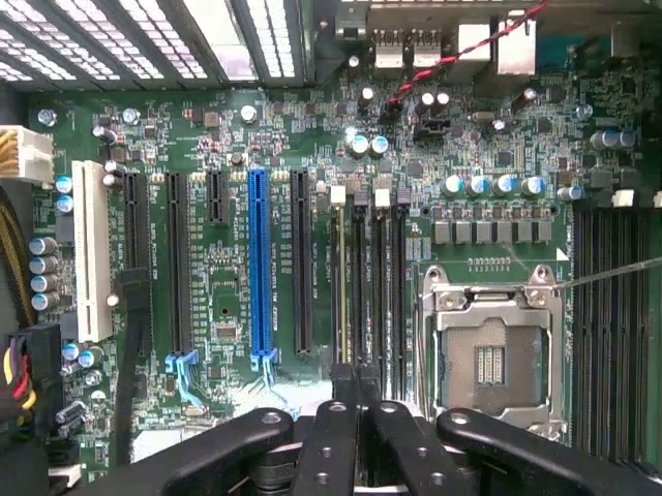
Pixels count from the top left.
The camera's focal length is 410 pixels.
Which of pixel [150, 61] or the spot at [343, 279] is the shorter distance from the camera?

That's pixel [150, 61].

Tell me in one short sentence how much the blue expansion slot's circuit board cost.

The photo doesn't show what the board cost, so I can't tell.

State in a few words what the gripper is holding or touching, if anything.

Unclear; its tips are near the memory slots

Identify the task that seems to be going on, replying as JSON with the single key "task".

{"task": "working on a computer motherboard, possibly installing or removing a memory module"}

